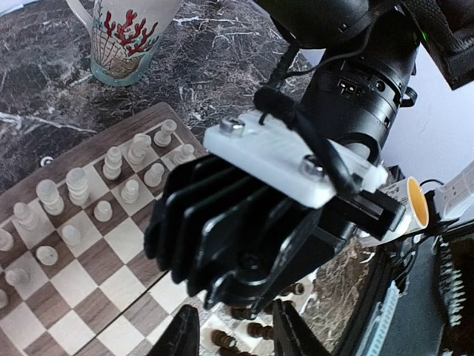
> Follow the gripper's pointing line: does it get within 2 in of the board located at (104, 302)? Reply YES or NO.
NO
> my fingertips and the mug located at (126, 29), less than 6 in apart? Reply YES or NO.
NO
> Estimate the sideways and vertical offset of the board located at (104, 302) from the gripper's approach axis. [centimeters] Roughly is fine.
Shift 11 cm to the left and 8 cm down.
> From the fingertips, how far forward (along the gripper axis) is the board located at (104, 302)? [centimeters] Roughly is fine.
I'd say 5 cm.
